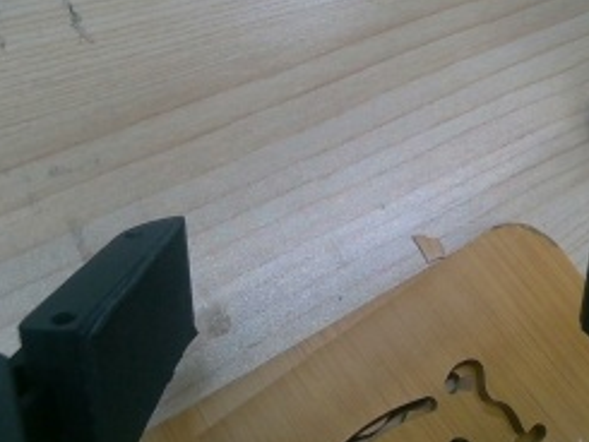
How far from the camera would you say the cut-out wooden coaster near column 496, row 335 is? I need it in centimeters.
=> That's 12.2 cm.
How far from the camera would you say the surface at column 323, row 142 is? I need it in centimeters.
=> That's 15.0 cm.
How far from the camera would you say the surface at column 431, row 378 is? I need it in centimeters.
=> That's 11.7 cm.
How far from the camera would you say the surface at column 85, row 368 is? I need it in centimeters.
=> That's 6.3 cm.
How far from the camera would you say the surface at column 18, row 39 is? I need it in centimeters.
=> That's 15.3 cm.
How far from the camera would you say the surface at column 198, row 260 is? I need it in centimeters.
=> That's 13.1 cm.
